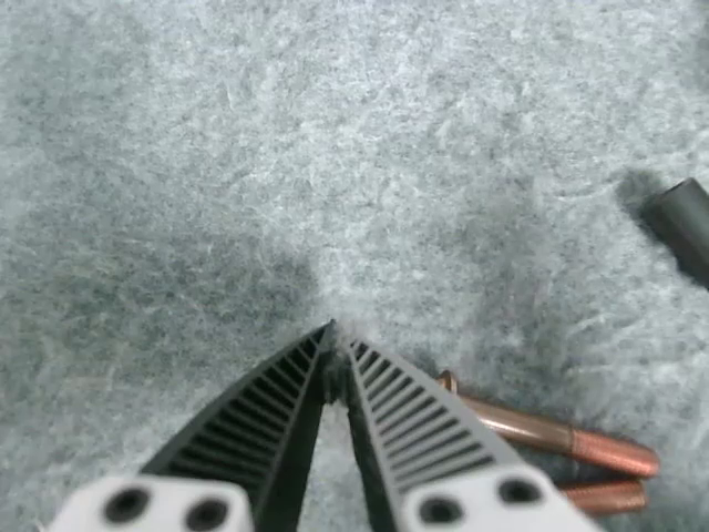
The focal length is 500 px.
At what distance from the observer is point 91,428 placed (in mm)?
144

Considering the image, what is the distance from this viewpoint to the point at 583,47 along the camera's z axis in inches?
7.02

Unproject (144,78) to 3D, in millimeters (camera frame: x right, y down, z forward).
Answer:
(-70, -62, 168)

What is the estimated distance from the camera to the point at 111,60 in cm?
16.8

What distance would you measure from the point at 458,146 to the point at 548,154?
0.101ft

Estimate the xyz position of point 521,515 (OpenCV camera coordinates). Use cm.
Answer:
(2.3, 3.5, 7.0)

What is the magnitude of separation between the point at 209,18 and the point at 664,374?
0.618 feet

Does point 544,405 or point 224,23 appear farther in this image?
point 224,23

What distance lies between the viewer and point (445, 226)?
6.38 inches

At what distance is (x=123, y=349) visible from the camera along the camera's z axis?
0.149 meters

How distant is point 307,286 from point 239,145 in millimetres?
52

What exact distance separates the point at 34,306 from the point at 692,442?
202 mm

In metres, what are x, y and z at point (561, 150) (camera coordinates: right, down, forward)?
(0.070, -0.039, 0.170)

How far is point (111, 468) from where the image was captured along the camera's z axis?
14.2 cm

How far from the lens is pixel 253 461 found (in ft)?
0.292

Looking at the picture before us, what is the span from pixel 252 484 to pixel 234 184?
0.335ft

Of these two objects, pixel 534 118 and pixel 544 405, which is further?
pixel 534 118

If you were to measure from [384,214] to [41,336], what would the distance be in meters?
0.110

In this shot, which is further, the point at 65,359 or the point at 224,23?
the point at 224,23

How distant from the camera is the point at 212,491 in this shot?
0.245ft

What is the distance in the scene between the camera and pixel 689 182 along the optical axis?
155 mm
